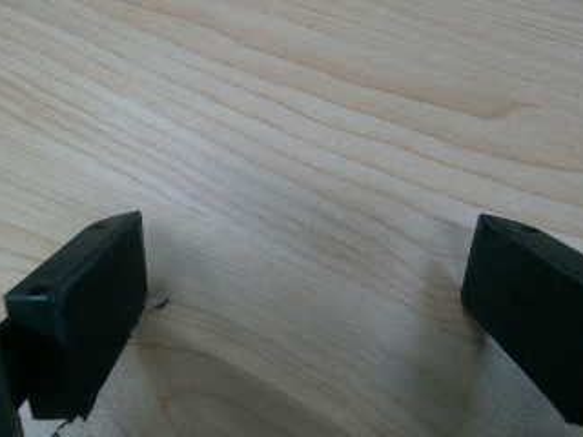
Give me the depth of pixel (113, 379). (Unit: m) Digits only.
0.091
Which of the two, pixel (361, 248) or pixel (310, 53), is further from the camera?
pixel (310, 53)
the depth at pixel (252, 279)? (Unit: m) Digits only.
0.104
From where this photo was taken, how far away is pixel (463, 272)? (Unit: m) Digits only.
0.109
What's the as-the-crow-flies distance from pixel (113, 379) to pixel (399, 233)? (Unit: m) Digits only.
0.082
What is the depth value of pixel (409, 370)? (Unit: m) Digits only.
0.096
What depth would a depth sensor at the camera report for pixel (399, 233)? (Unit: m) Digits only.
0.112
